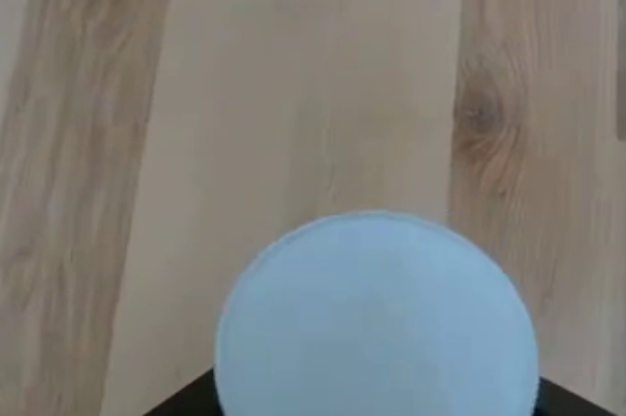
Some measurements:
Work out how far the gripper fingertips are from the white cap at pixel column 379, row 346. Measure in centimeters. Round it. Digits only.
3
